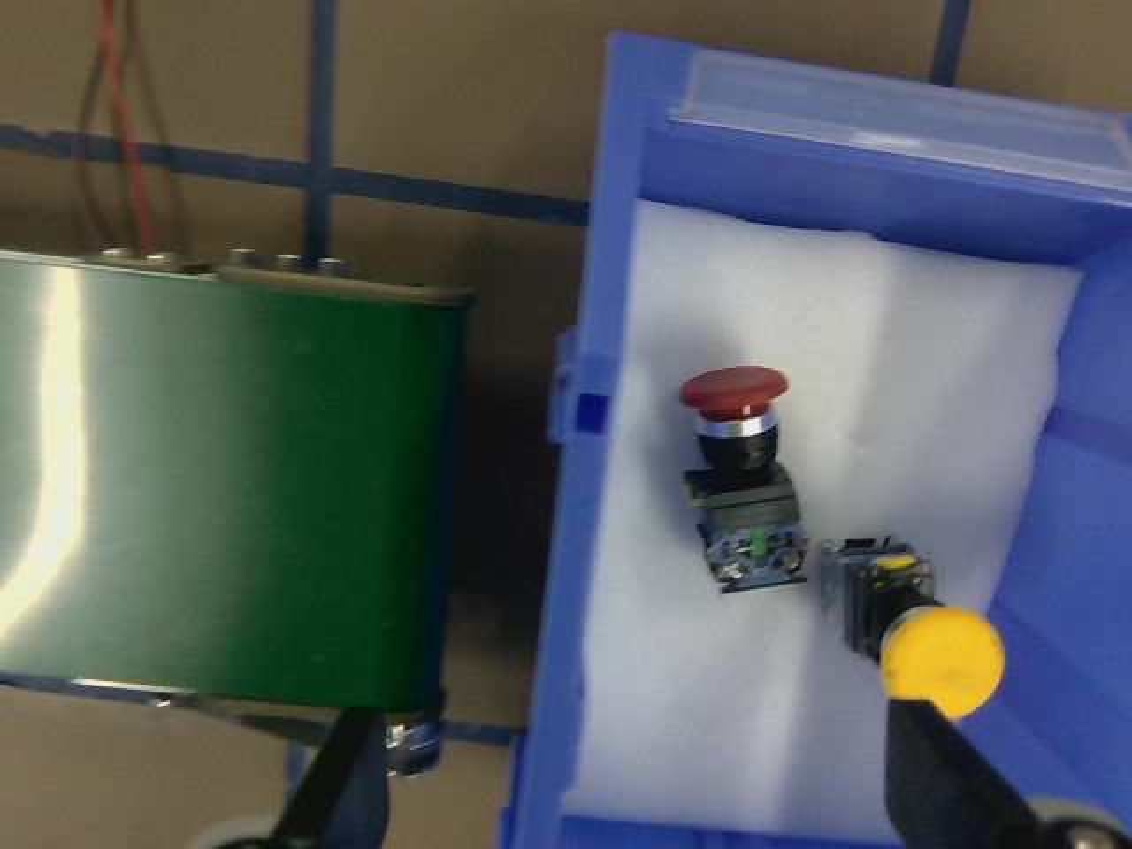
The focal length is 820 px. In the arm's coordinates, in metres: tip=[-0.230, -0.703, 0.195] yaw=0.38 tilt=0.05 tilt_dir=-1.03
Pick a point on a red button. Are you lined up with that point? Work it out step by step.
Red button: pixel (736, 393)
Where the gripper would land: (596, 502)
Offset right in the image ≈ 0.048 m
Offset up in the image ≈ 0.047 m
Image right, in the arm's axes = (cos(yaw), sin(yaw)) = (cos(0.38), sin(0.38)) = (0.929, 0.371)
Image up, in the arm's axes = (-sin(yaw), cos(yaw)) = (-0.371, 0.929)
Move = offset right × image right + offset up × image up = 0.048 × (0.929, 0.371) + 0.047 × (-0.371, 0.929) = (0.027, 0.061) m
Target = tip + move = (-0.230, -0.703) + (0.027, 0.061) = (-0.203, -0.642) m
Length of the move = √(0.027² + 0.061²) = 0.067 m
Lined up (within 0.02 m)? 0.067 ≥ 0.02, so no
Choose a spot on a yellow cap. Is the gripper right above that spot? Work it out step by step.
Yellow cap: pixel (945, 658)
Where the gripper would land: (596, 502)
Offset right in the image ≈ 0.106 m
Offset up in the image ≈ -0.034 m
Image right, in the arm's axes = (cos(yaw), sin(yaw)) = (cos(0.38), sin(0.38)) = (0.929, 0.371)
Image up, in the arm's axes = (-sin(yaw), cos(yaw)) = (-0.371, 0.929)
Move = offset right × image right + offset up × image up = 0.106 × (0.929, 0.371) + (-0.034) × (-0.371, 0.929) = (0.111, 0.008) m
Target = tip + move = (-0.230, -0.703) + (0.111, 0.008) = (-0.119, -0.695) m
Length of the move = √(0.111² + 0.008²) = 0.111 m
Lined up (within 0.02 m)? 0.111 ≥ 0.02, so no
